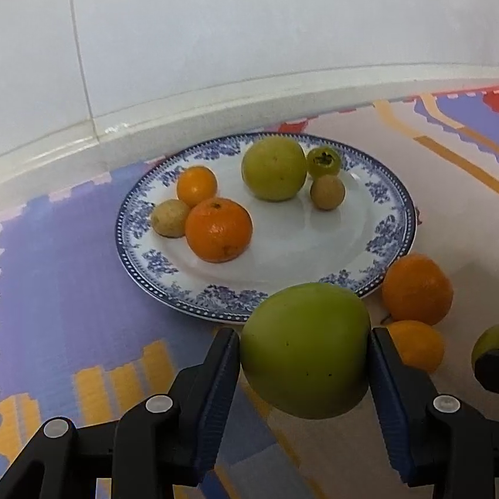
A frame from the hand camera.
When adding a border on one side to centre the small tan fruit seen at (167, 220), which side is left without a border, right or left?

Right

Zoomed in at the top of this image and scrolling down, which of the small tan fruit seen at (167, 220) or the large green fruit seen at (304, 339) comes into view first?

The small tan fruit

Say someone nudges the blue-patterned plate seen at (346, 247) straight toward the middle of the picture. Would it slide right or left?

Left

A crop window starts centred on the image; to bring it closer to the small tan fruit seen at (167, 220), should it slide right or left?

Left

